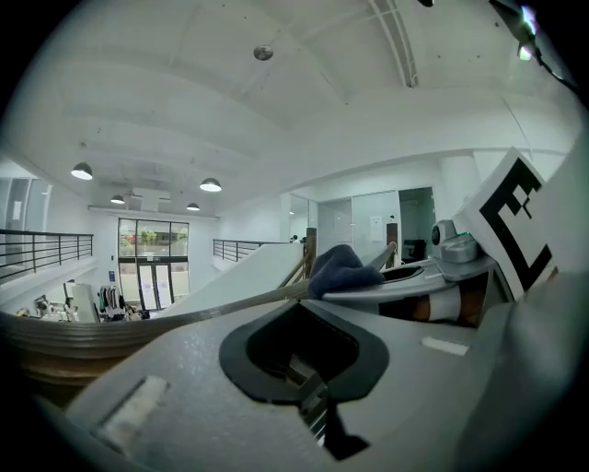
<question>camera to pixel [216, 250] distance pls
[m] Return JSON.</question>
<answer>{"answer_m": 6.37}</answer>
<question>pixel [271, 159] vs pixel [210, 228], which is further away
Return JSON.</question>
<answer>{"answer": "pixel [210, 228]"}</answer>
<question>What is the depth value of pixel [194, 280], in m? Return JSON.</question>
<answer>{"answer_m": 5.91}</answer>
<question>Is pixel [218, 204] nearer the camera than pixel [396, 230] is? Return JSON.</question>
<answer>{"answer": false}</answer>
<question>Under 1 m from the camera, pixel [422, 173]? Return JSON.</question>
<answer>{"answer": false}</answer>
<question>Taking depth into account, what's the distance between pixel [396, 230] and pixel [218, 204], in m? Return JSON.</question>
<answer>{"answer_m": 6.40}</answer>
